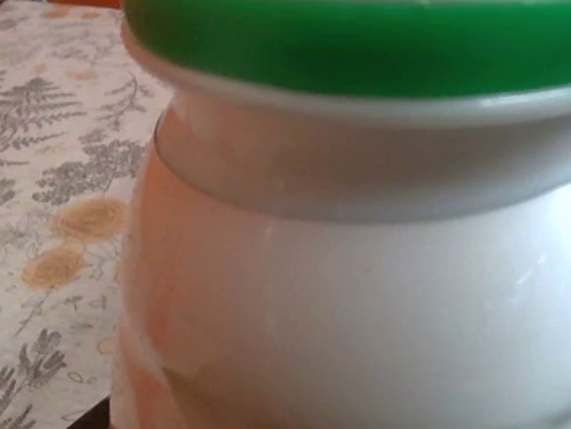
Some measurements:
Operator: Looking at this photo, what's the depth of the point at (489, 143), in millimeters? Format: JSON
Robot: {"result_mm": 56}
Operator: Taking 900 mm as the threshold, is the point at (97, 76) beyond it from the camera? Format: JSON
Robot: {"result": false}
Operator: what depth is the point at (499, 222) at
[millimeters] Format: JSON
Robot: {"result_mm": 58}
